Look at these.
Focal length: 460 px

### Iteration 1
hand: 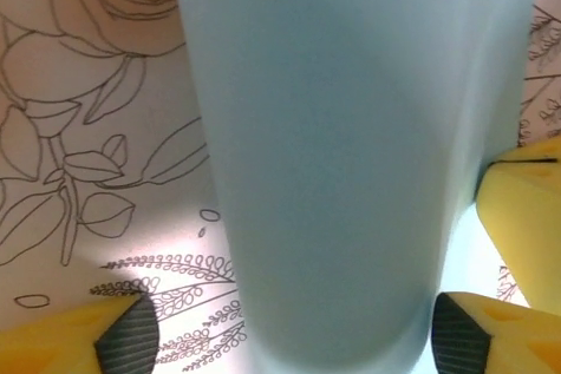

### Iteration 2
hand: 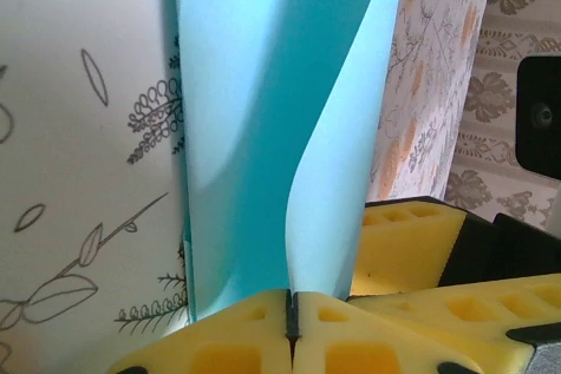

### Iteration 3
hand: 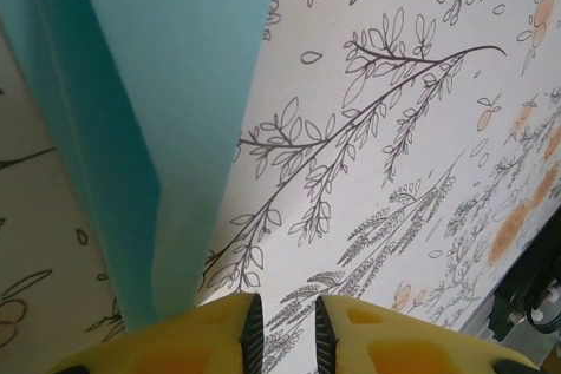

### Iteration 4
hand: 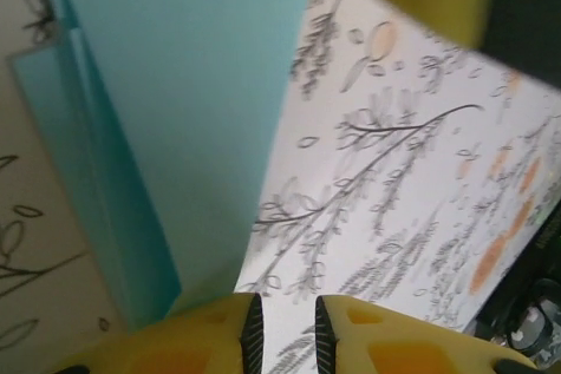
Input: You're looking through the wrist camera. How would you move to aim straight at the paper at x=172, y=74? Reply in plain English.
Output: To aim the arm at the paper at x=172, y=74, jog it 1.8 centimeters left and 5.2 centimeters up.
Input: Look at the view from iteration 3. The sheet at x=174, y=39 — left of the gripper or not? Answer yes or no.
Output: yes
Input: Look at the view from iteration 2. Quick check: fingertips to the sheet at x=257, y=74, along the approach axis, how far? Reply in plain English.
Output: Projected onto the approach axis, the distance from the fingertips to the sheet at x=257, y=74 comes to 1.7 centimeters.
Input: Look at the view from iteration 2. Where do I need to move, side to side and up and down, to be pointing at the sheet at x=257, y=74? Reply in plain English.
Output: The alignment correction needed for the sheet at x=257, y=74 in the end effector's frame is 0.7 centimeters left and 4.5 centimeters up.
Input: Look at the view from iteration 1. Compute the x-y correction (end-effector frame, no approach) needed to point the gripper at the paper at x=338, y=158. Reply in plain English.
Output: For a straight-on approach to the paper at x=338, y=158, shift the end effector 0.9 centimeters right and 3.1 centimeters up.
